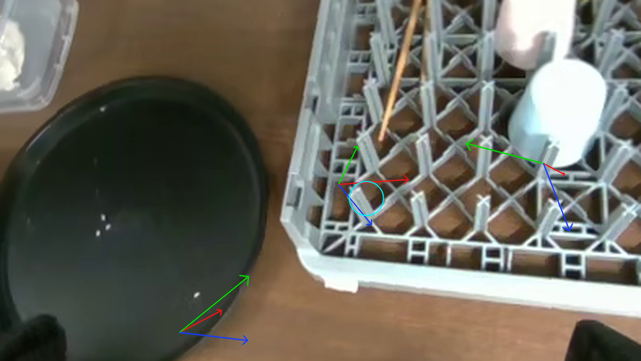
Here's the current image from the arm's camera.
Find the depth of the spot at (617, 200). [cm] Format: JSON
{"answer_cm": 48.0}
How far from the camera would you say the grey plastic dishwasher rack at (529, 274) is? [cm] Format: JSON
{"answer_cm": 47.9}
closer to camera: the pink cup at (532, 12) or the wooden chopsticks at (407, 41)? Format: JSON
{"answer": "pink cup"}
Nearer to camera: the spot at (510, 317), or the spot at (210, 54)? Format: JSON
{"answer": "spot at (510, 317)"}
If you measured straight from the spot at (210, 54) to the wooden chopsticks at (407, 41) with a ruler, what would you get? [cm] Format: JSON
{"answer_cm": 25.7}
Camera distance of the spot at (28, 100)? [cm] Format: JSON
{"answer_cm": 70.5}
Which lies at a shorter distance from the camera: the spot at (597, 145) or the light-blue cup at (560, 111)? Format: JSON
{"answer": "light-blue cup at (560, 111)"}
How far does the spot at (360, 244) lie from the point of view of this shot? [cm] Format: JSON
{"answer_cm": 51.9}
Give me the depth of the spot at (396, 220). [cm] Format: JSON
{"answer_cm": 52.4}
